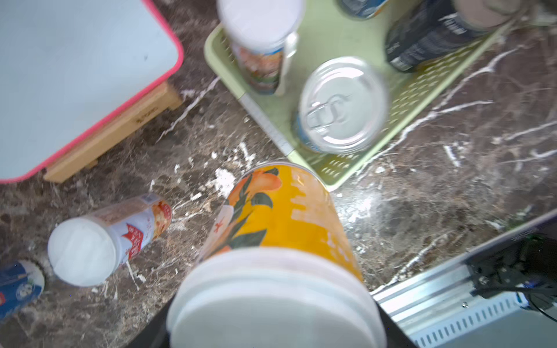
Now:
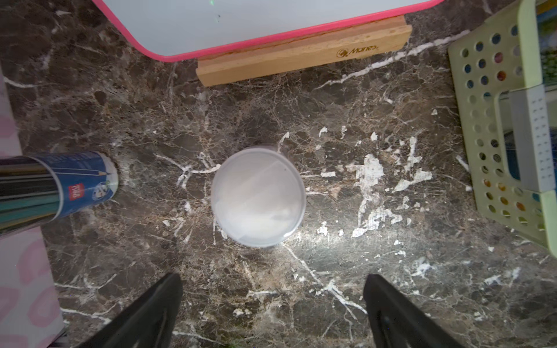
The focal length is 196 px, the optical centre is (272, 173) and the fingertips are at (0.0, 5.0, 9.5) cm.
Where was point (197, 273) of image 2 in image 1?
[136, 319]
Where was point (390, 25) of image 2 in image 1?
[156, 92]
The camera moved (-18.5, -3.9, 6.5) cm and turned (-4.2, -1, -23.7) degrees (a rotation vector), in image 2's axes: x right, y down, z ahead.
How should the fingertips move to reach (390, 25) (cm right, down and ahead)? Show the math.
In image 1: (156, 92)
Lens distortion: small
Without the rotation = (156, 92) rotated by (4.2, 1, 23.7) degrees = (202, 35)
Shift in x = 202 - 390 = -188 px
Pixels from centre = 202 - 272 = -70 px
Depth = (focal length * move right - pixels from centre * move ahead) / shift = (196 * (-18.5) - (-70) * 6.5) / (-188) = (-3626 - (-455)) / (-188) = -3171 / (-188) = 16.9 cm
Right of the camera ~ 10.3 cm
Down from the camera ~ -12.0 cm
Offset = (right, down, depth) - fingertips = (10.3, -12.0, 16.9) - (0.0, 5.0, 9.5) = (10.3, -17.0, 7.4) cm
Between the fingers? no
